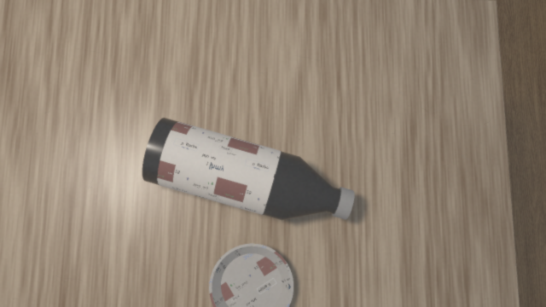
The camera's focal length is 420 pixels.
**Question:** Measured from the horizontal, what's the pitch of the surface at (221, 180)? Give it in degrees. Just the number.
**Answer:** 24

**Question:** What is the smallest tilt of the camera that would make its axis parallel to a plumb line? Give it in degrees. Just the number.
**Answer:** 9

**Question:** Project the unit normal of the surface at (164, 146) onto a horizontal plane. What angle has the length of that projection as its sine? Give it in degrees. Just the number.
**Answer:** 4

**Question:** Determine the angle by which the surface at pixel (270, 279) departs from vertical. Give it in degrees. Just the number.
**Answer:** 90

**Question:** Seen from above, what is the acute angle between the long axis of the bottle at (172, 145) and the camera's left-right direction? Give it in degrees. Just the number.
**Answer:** 16

